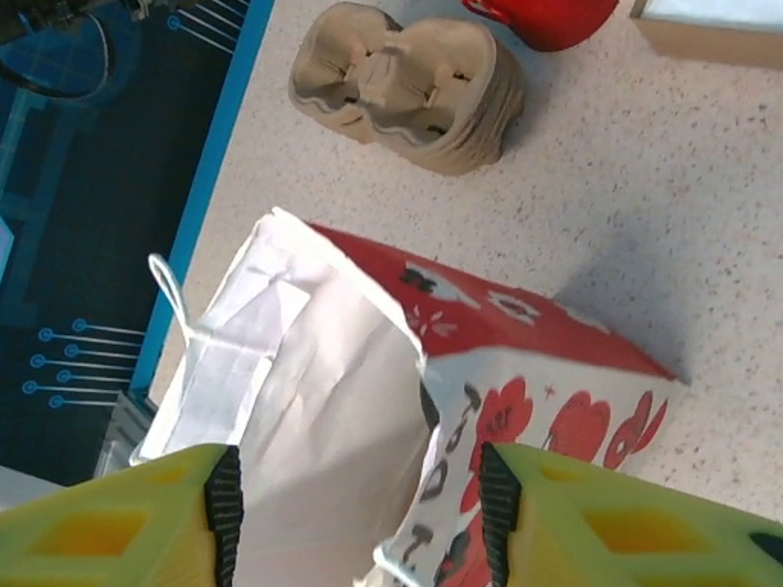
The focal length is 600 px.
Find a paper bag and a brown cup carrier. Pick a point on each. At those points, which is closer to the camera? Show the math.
Paper bag: pixel (298, 372), depth ≈ 32.6 cm
Brown cup carrier: pixel (431, 90), depth ≈ 49.4 cm
Depths: 32.6 < 49.4
Answer: paper bag
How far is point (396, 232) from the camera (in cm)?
56.0
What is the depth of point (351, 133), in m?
0.547
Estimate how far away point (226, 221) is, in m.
0.766
